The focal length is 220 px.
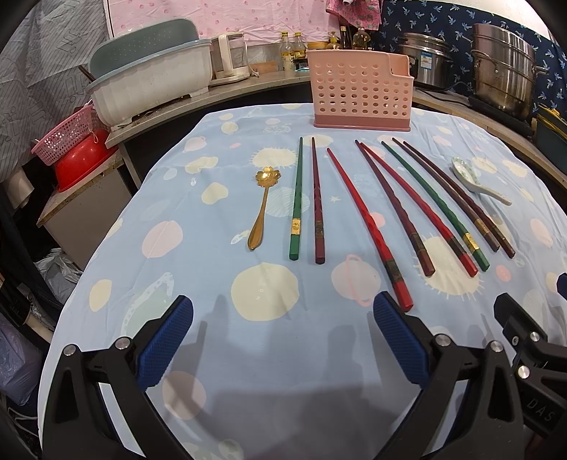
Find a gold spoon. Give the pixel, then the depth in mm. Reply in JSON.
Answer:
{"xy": [262, 205], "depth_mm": 220}

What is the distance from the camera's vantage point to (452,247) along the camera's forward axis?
0.15 metres

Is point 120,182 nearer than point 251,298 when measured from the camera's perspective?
No

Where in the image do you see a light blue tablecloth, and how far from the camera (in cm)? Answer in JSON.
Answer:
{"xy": [282, 357], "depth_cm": 11.3}

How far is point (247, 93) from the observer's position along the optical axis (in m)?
0.57

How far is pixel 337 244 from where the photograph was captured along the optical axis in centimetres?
17.3

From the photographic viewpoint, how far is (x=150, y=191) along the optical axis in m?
0.27

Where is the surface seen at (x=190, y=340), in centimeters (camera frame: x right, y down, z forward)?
(-5.9, 7.1, 12.2)

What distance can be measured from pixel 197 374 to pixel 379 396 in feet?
0.34

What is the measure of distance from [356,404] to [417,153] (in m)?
0.32

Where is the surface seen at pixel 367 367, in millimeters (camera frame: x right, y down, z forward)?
(47, 77, 101)

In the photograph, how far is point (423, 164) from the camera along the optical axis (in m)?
0.25

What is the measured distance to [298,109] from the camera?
446mm

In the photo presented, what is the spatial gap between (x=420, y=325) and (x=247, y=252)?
0.14 meters

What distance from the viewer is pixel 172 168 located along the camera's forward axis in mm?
311

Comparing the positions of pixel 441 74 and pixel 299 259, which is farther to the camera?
pixel 441 74

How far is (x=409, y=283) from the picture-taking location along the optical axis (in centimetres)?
13.7

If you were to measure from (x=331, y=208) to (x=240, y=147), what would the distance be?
204 mm

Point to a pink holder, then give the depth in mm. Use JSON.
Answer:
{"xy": [360, 92], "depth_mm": 310}

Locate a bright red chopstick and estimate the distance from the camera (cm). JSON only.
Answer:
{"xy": [371, 227], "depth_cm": 17.8}

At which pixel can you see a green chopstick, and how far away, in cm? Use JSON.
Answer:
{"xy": [297, 201], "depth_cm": 21.6}
